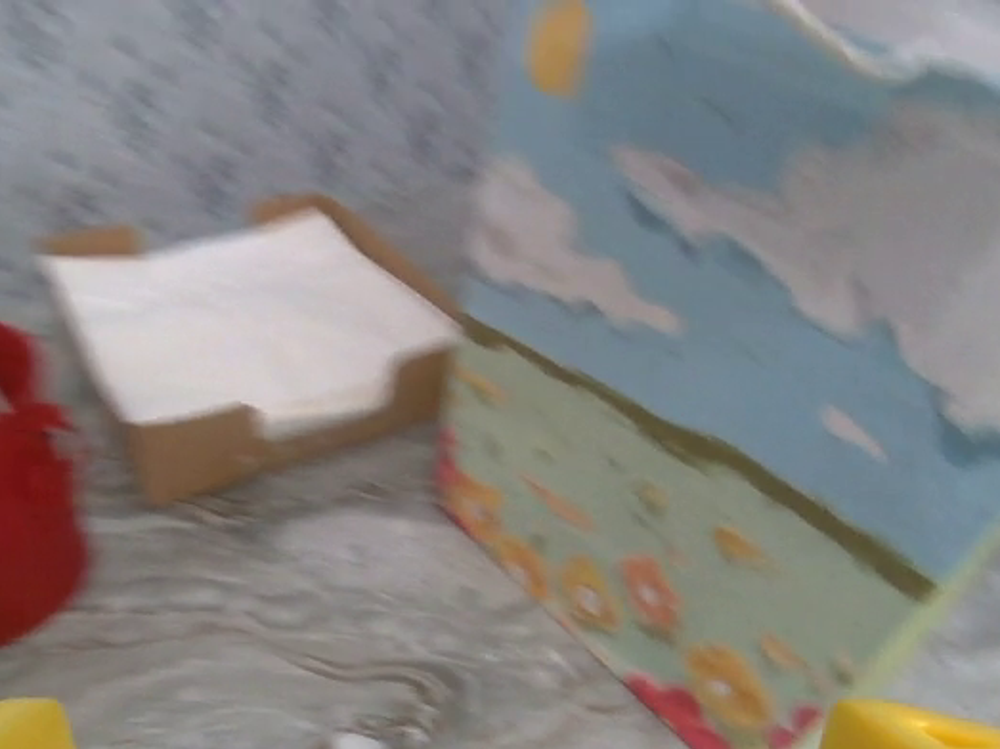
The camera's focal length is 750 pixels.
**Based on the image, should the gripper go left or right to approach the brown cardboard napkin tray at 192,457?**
Left.

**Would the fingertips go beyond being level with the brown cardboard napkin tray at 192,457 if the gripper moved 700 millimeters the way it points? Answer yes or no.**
Yes.

